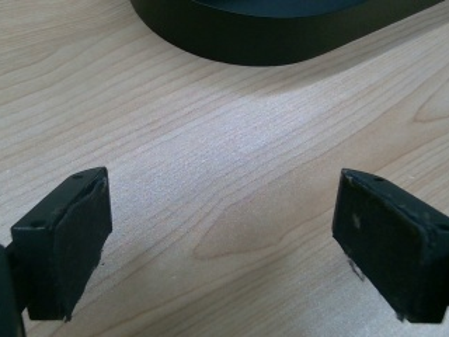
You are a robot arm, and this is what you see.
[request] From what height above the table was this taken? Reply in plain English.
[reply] The camera is at 12 centimeters.
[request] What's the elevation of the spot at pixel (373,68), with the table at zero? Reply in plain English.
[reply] Its height is 0 centimeters.
